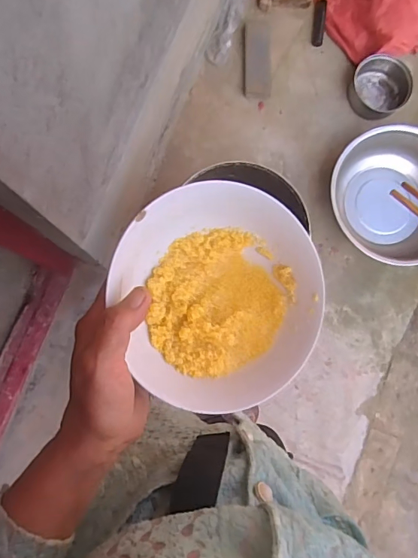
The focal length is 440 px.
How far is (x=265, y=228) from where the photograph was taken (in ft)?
1.068

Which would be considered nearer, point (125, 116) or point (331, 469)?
point (125, 116)

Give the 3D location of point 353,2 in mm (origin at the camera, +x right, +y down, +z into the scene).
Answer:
(418, -798, 1258)

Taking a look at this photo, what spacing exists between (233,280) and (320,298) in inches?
2.71

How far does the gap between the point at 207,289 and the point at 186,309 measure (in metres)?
0.025

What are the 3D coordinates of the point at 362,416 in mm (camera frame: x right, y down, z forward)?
(434, 387, 1229)

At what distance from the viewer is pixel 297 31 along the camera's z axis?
1.266 meters

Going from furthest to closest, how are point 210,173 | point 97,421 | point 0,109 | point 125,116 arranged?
point 210,173
point 125,116
point 0,109
point 97,421

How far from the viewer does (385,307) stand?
1.216 m

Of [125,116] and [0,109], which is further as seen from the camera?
[125,116]

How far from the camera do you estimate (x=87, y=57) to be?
1.741ft

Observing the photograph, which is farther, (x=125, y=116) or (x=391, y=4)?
(x=391, y=4)

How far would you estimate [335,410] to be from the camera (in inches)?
47.25

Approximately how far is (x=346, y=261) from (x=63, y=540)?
1.070m

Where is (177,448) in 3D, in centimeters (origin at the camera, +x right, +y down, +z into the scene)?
(-3.0, 16.2, 41.5)

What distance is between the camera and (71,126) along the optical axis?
0.566m

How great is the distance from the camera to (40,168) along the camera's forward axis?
1.719ft

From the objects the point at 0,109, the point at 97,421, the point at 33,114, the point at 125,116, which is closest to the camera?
the point at 97,421

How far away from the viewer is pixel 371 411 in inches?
48.74

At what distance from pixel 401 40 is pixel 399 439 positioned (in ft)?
3.711

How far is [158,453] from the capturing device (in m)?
0.408

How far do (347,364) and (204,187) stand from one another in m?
1.036

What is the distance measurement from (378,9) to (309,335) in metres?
1.240
